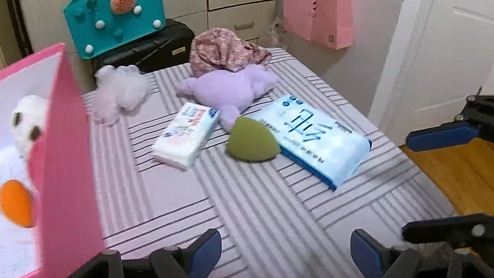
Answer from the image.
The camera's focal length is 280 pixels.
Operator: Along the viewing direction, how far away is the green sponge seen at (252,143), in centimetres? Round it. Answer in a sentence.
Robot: The distance from the camera to the green sponge seen at (252,143) is 26 cm.
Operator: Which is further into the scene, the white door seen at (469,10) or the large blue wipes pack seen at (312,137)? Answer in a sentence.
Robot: Between the large blue wipes pack seen at (312,137) and the white door seen at (469,10), the one that lies farther from the camera is the white door.
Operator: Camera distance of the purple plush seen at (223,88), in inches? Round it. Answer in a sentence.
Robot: In this image, the depth of the purple plush seen at (223,88) is roughly 12 in.
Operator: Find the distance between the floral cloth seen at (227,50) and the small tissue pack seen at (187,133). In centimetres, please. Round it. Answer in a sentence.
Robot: Measured point to point, the floral cloth seen at (227,50) and the small tissue pack seen at (187,133) are 12 cm apart.
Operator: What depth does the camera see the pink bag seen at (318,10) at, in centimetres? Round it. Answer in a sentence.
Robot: The range from the camera to the pink bag seen at (318,10) is 86 cm.
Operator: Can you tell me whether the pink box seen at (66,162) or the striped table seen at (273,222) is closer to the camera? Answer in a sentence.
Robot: In the comparison between the pink box seen at (66,162) and the striped table seen at (273,222), the closer to the camera is the pink box.
